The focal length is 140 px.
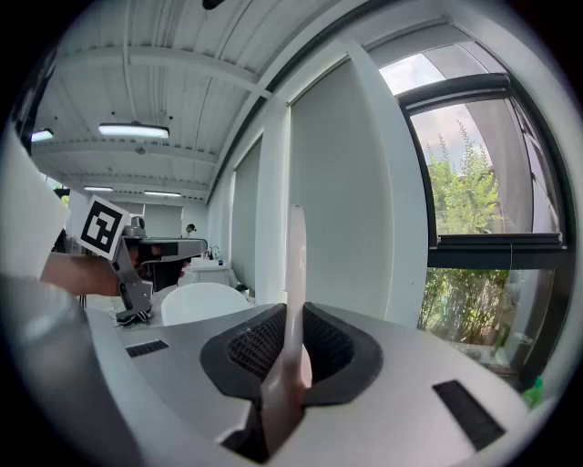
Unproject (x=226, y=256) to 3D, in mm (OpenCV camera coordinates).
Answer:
(-1342, 444, 2591)

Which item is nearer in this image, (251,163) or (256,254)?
(256,254)

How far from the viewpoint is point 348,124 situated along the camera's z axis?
2.224 ft

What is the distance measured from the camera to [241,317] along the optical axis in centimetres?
7.6

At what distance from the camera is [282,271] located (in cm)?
115.8

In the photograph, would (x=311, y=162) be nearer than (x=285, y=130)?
Yes

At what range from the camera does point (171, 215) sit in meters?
3.96

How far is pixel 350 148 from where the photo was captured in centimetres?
68.4

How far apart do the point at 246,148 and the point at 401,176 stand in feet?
7.14

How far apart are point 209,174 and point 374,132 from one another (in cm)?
385.1

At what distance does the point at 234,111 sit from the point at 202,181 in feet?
9.02

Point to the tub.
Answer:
(204,302)

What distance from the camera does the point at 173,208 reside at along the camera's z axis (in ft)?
13.05

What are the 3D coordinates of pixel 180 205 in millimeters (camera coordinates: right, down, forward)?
(-3940, -1012, 4004)

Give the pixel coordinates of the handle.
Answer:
(295, 265)

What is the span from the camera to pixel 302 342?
0.310 ft

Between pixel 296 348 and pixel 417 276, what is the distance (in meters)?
0.40

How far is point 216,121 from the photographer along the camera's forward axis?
1635 millimetres

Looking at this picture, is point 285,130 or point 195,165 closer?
point 285,130
